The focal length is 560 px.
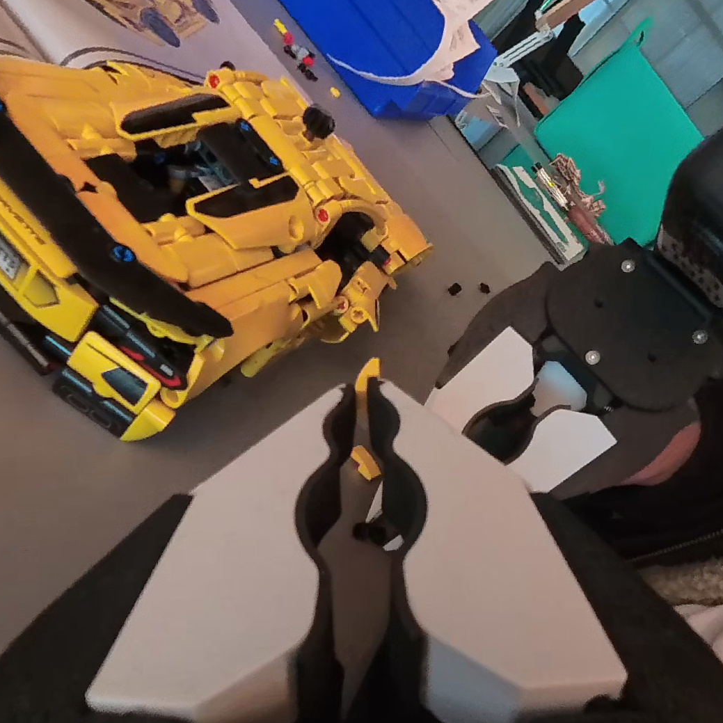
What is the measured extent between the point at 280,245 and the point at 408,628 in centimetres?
16.9

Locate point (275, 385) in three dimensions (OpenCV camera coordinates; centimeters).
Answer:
(-3.7, 1.3, 24.7)

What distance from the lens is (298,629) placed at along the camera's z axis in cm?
6.8

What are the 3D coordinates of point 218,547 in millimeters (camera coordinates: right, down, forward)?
(-21, 29, 81)

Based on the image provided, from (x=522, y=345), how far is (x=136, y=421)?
0.495ft

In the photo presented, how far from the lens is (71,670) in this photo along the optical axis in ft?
0.207

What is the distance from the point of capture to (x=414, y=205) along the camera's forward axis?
0.518 meters

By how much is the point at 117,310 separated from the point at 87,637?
4.25 inches

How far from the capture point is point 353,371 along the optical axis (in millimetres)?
294

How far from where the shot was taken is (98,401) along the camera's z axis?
16.7 cm

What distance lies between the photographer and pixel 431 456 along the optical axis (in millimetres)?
103

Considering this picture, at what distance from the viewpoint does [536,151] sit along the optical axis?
1324 millimetres

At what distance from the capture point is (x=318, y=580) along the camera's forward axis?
0.248 feet

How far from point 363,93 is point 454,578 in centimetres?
57.6

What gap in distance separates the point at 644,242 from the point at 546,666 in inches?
59.26

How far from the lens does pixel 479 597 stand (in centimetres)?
7.2

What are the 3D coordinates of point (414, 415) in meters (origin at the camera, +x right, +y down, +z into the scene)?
(0.011, 0.012, 0.117)
